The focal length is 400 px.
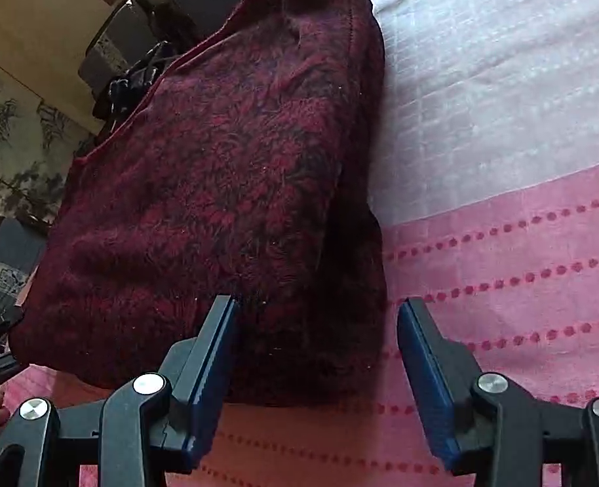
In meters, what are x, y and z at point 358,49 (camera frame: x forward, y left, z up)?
(0.179, -0.029, 0.094)

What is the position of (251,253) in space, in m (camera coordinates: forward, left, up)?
(0.136, 0.016, -0.003)

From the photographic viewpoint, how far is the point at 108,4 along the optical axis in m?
1.42

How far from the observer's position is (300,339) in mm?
120

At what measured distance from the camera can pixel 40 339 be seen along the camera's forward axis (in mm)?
292

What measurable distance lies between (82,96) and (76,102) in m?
0.06

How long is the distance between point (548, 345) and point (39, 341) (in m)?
0.36

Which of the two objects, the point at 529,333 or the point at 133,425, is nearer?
the point at 133,425

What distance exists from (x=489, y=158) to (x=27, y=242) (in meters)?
1.83

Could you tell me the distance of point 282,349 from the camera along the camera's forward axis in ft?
0.40

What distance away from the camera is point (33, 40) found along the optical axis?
1.59 metres

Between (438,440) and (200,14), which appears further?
(200,14)

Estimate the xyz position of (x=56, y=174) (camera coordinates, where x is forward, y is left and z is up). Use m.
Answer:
(1.869, 1.311, 0.337)

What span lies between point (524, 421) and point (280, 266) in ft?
0.27

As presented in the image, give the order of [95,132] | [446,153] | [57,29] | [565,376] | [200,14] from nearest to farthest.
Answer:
1. [565,376]
2. [446,153]
3. [200,14]
4. [57,29]
5. [95,132]

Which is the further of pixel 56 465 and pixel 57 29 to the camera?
pixel 57 29

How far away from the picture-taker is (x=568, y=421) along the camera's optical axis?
66 millimetres

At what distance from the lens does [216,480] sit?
6.56 inches

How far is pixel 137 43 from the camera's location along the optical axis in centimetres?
140.1

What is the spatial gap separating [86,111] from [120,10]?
0.81 metres

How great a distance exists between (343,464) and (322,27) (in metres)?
0.20

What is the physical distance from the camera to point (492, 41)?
16.9cm

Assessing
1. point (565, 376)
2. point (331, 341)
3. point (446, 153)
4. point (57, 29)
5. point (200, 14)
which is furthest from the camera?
point (57, 29)
